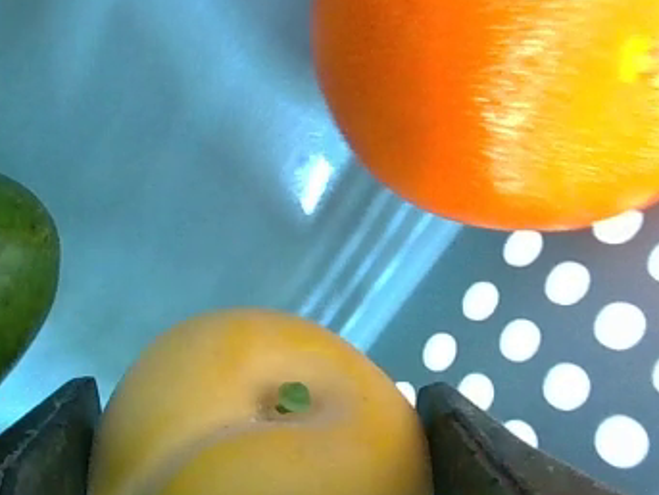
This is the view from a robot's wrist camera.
Query: Say whether the surface at 237,444 sits closer to the lens than the surface at 77,319 does. (yes/no)
Result: Yes
Query: Please report the distance between the lens and the surface at 298,290. (in centimetres) Just the number.
Result: 17.7
Query: Need depth of the surface at 77,242 from the camera. (in centimetres) Just the number.
Result: 15.2
Query: Depth to the surface at 358,380, please. (in centimetres) Just the number.
Result: 12.5
Query: The surface at 583,108 — depth, in centimetres? Just the number.
Result: 11.0
